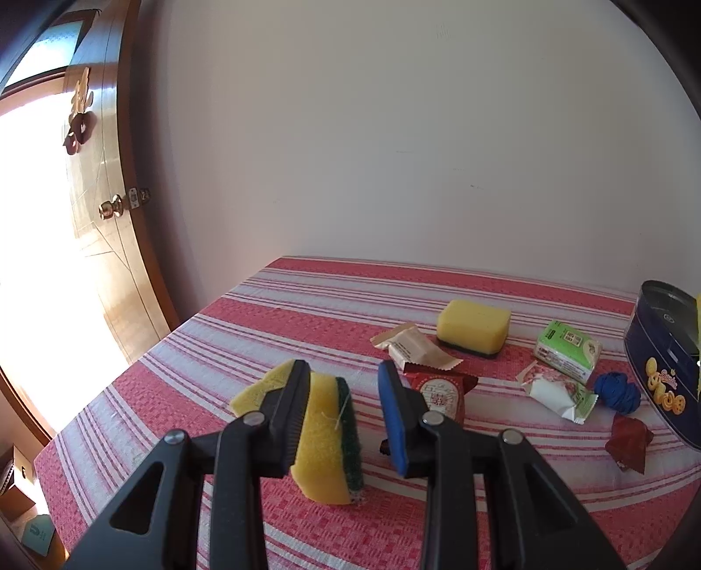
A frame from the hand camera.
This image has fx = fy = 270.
Relative to the camera, is point <285, 178> farther off than point <442, 171>? Return a boolean.
Answer:
true
From the camera's point of view, is point <384, 206> or point <375, 119> farther away?
Answer:
point <384, 206>
Depth estimate for point <497, 264>, please. In cm, please. Just the number.
Answer:
39.1
Is point <480, 409> farther from the camera than point <278, 334>, or is it the other way around?
Answer:
point <278, 334>
Based on this photo, what's the distance between point <375, 119> and point <442, 171>? In cm, please. Just the number.
Answer:
13.3
